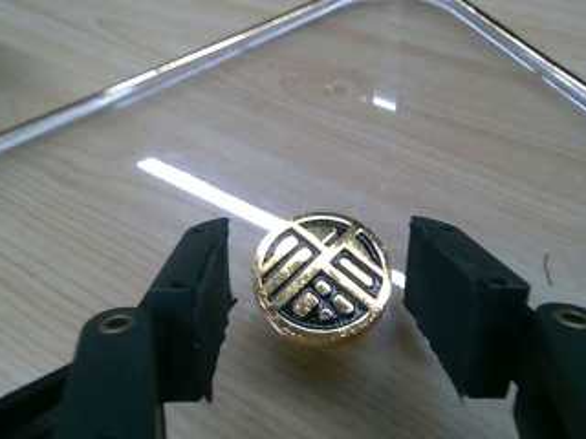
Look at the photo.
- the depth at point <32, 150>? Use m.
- 0.161 m.
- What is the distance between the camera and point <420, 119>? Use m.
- 0.153 m.
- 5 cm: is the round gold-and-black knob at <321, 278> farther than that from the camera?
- Yes.
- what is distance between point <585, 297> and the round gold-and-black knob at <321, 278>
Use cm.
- 7.9 cm.
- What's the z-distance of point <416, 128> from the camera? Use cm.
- 15.1 cm.
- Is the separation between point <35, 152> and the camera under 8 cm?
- No.
